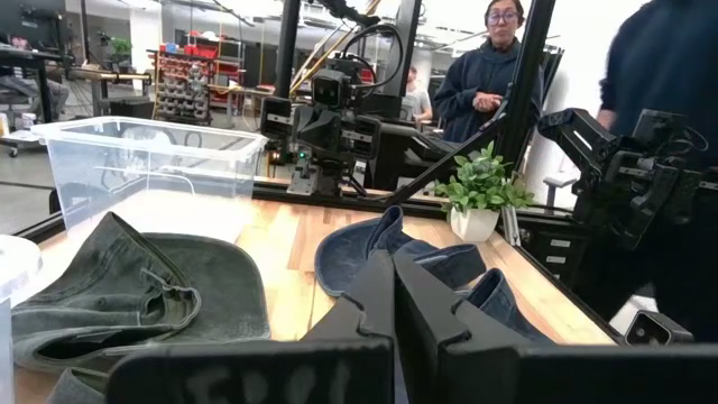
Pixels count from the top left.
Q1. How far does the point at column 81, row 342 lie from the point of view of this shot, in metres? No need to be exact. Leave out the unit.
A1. 0.29

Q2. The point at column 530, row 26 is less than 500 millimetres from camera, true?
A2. no

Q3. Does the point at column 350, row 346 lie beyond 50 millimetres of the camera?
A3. no

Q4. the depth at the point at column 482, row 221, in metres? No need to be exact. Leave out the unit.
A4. 0.73

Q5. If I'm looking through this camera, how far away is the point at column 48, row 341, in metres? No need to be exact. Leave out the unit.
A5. 0.28

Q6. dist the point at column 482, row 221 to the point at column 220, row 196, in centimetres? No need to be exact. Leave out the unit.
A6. 51

